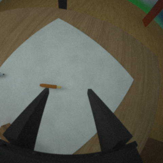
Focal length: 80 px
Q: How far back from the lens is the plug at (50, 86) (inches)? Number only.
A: 7.0
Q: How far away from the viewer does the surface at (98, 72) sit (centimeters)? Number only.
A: 21.4
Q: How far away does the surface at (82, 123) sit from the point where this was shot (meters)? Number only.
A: 0.183
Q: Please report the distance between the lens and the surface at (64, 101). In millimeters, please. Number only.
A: 185
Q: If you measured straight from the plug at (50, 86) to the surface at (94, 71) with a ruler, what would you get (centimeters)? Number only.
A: 11.8
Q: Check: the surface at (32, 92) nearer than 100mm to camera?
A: no
